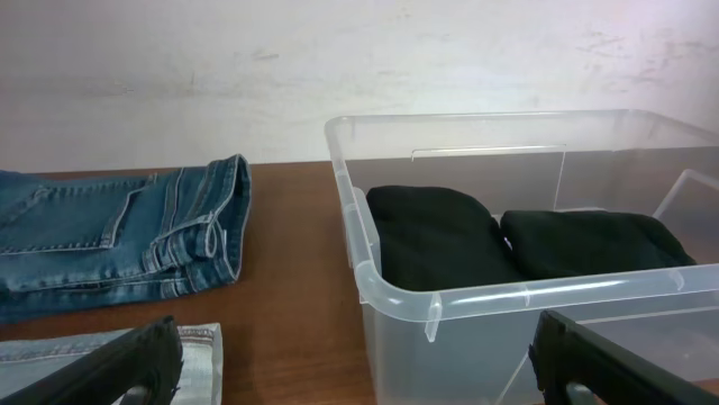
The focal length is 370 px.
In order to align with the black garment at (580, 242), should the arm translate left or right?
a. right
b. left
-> a.
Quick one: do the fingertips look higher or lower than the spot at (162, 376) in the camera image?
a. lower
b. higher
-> b.
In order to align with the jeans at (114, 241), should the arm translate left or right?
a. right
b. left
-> b.
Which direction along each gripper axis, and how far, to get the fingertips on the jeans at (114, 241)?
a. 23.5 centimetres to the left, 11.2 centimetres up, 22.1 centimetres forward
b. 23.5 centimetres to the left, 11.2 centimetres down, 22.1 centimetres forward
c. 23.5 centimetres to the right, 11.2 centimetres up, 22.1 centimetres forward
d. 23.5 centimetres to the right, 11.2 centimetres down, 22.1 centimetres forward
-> b.
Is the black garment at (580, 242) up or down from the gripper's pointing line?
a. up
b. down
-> b.
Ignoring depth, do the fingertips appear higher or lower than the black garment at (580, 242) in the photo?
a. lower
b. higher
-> a.
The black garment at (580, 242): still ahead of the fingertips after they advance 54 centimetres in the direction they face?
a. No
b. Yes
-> a.
